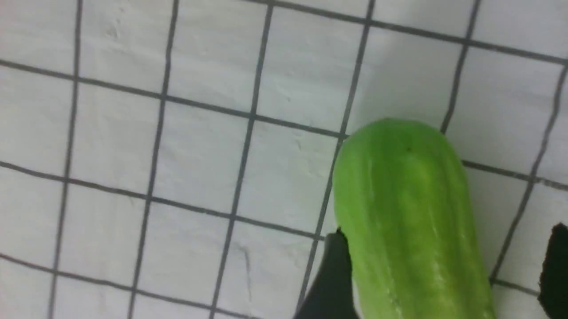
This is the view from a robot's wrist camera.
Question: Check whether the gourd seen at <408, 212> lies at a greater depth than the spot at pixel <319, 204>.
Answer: no

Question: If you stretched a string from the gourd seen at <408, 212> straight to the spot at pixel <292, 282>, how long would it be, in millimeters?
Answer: 74

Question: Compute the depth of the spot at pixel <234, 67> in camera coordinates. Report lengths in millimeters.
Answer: 176

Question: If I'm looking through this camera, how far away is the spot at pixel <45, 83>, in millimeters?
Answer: 178

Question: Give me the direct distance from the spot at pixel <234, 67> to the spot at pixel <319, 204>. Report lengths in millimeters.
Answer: 72

